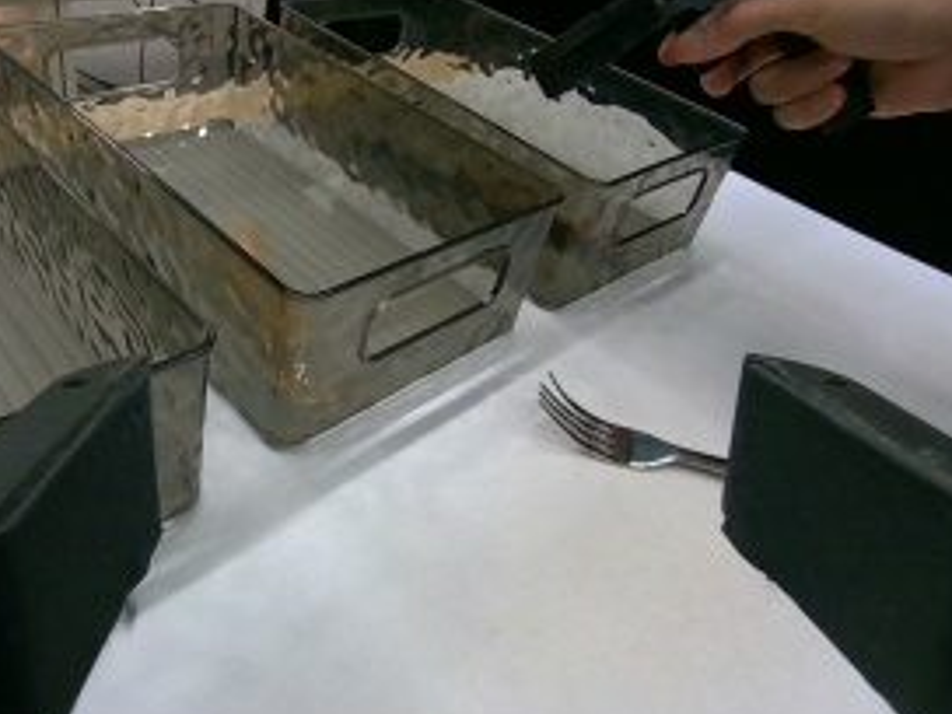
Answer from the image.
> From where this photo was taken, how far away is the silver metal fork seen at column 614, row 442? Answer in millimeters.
329
